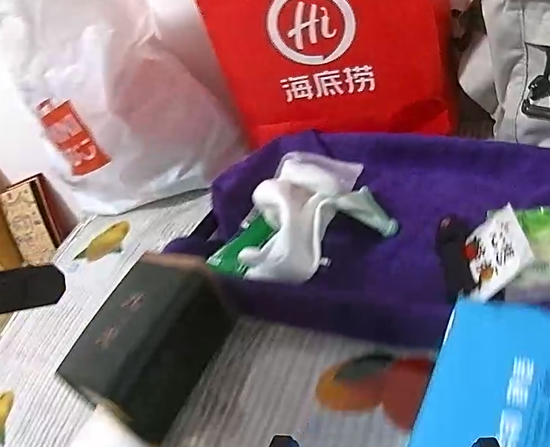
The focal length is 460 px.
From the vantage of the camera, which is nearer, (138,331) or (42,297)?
(42,297)

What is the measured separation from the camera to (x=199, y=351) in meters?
0.32

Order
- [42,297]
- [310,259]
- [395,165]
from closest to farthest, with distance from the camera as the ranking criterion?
[42,297], [310,259], [395,165]

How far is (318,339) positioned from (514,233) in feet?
0.50

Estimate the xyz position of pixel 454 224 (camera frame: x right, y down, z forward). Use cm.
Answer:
(13.9, -0.2, 33.9)

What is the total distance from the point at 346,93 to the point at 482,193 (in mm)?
170

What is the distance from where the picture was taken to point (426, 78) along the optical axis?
0.41 meters

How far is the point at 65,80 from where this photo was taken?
0.44 m

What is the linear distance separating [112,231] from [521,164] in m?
0.47

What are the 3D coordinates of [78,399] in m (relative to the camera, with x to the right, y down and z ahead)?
(-0.178, 0.138, 0.352)

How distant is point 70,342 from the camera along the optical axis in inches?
16.45

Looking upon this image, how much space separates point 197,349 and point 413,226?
0.647 ft

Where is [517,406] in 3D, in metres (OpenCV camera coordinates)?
(0.103, 0.076, 0.163)

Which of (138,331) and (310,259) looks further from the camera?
(310,259)

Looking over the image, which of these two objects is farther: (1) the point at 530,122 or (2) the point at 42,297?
(1) the point at 530,122

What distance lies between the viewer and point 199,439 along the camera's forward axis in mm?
279

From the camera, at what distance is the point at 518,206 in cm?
34.1

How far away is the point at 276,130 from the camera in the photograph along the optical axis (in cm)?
51.2

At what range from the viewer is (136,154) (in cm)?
49.1

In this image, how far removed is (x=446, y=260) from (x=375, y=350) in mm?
89

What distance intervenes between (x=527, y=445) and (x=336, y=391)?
0.14 m

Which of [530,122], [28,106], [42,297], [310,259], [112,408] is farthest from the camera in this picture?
[28,106]

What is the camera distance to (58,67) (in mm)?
436
